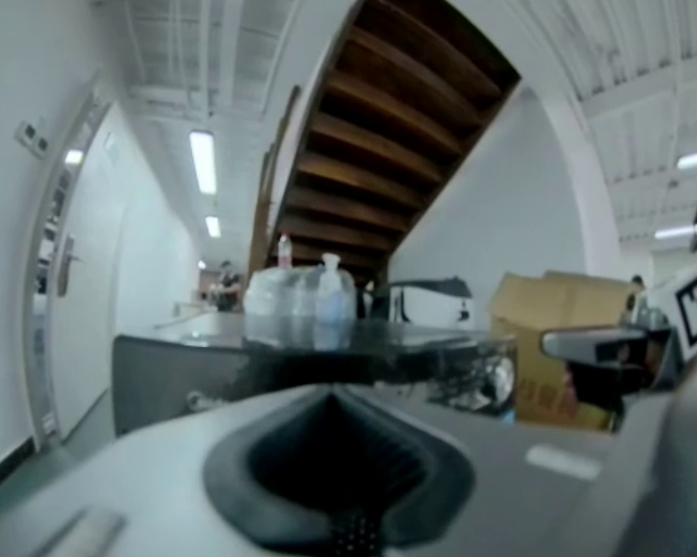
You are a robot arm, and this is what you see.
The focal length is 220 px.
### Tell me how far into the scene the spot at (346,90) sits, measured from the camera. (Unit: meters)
1.04

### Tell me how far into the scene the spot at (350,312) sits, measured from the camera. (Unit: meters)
1.20

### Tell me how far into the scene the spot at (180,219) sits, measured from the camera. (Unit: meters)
2.86

